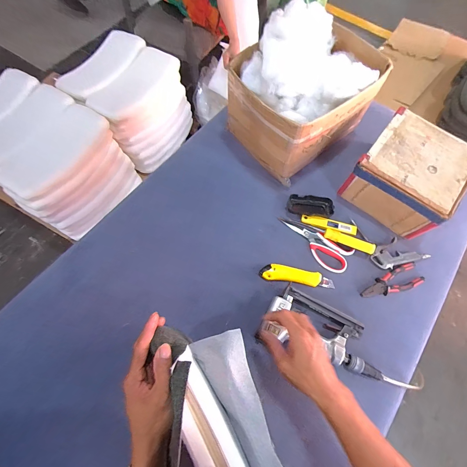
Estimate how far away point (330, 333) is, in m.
0.488
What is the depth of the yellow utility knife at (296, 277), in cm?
57.2
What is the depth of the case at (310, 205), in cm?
63.2
